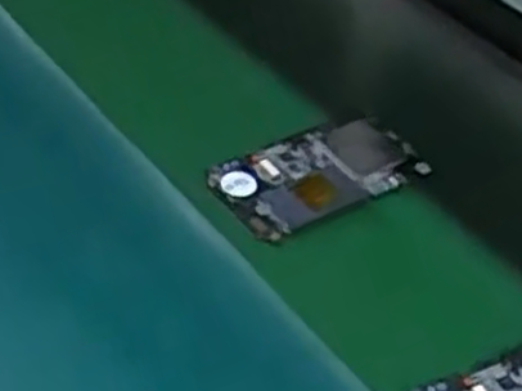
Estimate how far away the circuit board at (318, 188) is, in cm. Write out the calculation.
Edge pixels: (232, 211), (401, 138)
True span ≈ 10.7 cm
Span in pixels = √((401 − 232)² + (211 − 138)²) = 184 px
Focal length ≈ 1000 px
Depth = focal length × true span ÷ span in pixels = 1000 × 10.7 ÷ 184 = 58.2 cm
